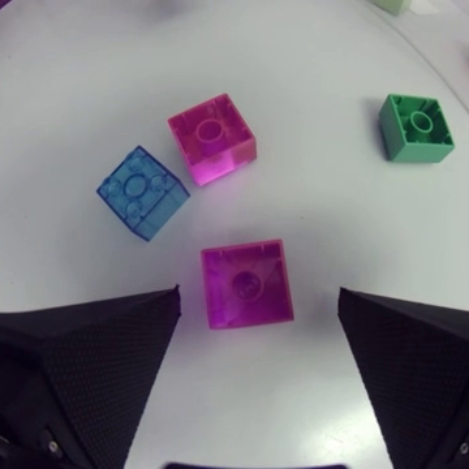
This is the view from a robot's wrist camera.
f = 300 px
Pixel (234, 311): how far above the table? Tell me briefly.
Its height is 1.9 cm.

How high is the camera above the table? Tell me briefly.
It's 13.3 cm up.

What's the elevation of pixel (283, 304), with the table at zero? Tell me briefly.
Its height is 2.0 cm.

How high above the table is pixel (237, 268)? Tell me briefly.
It's 1.8 cm up.

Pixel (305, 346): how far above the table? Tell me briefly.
It's 0.0 cm up.

